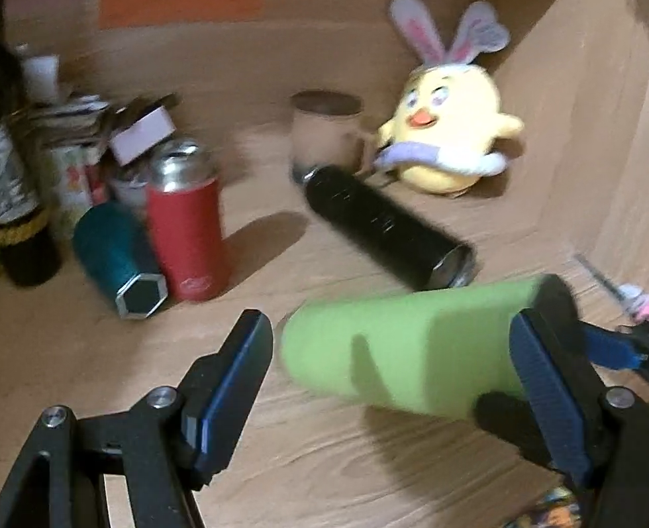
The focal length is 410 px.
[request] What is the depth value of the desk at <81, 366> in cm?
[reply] 27.4
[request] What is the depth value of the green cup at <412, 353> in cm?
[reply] 17.1
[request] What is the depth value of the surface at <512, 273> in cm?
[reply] 39.8
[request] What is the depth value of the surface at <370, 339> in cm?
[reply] 19.8
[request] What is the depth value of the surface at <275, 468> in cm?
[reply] 22.9
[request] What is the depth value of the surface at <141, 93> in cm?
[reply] 44.6
